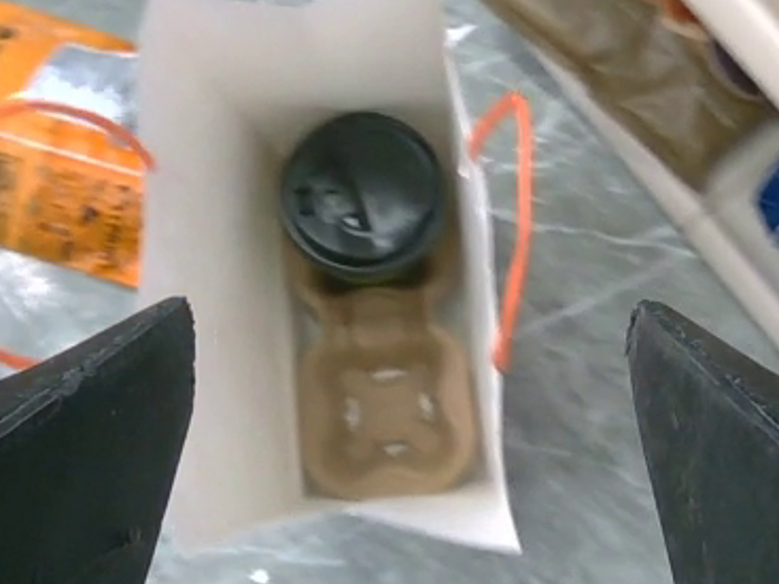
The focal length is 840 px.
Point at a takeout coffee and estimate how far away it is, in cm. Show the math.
Position in the image: (364, 198)
Opposite edges: (362, 111), (362, 283)
Span in the image = 283 − 111 = 172 px
True span ≈ 9.1 cm
Depth = focal length × true span ÷ span in the image = 840 × 9.1 ÷ 172 = 44.4 cm
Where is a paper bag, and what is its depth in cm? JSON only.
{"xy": [226, 347], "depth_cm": 37.1}
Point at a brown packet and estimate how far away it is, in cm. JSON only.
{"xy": [618, 28], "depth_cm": 53.1}
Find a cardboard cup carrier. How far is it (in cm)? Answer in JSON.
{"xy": [385, 400], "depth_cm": 52.4}
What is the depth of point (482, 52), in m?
0.600
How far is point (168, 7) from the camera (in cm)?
31.8
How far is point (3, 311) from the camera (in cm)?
56.0
